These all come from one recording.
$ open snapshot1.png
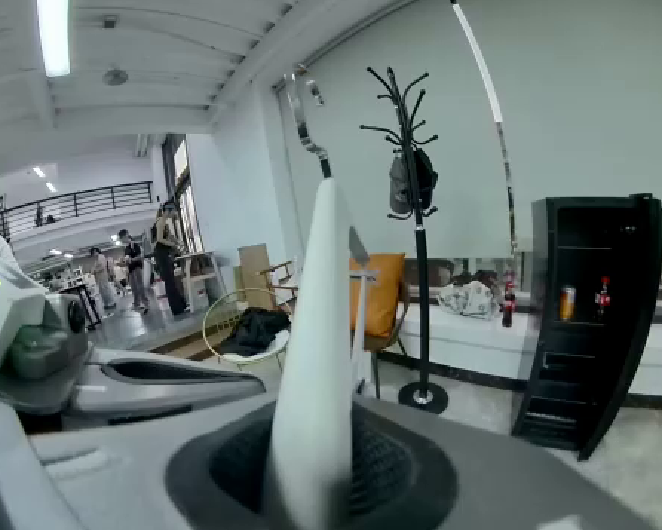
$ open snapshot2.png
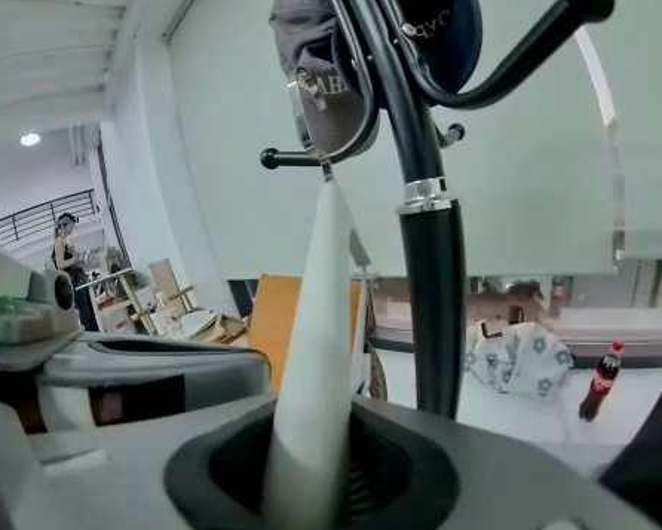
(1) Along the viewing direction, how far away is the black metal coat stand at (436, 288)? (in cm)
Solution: Maybe 17 cm.
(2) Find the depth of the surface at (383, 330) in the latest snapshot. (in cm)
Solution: About 99 cm.
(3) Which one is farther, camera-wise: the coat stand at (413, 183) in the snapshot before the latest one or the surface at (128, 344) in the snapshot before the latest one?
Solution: My answer is the surface at (128, 344) in the snapshot before the latest one.
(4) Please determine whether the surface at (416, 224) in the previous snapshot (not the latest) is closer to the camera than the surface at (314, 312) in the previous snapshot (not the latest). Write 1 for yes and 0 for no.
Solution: 0
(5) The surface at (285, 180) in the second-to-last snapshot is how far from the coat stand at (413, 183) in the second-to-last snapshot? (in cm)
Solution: About 147 cm, straight-line.
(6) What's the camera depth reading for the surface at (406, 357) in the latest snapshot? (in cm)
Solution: Around 84 cm.
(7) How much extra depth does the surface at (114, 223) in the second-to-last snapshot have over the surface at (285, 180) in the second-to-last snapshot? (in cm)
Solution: Approximately 310 cm.
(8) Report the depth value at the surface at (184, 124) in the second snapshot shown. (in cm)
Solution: Around 112 cm.
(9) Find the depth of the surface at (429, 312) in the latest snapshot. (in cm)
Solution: Depth: 18 cm.
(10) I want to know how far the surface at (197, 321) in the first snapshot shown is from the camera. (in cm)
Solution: 245 cm.
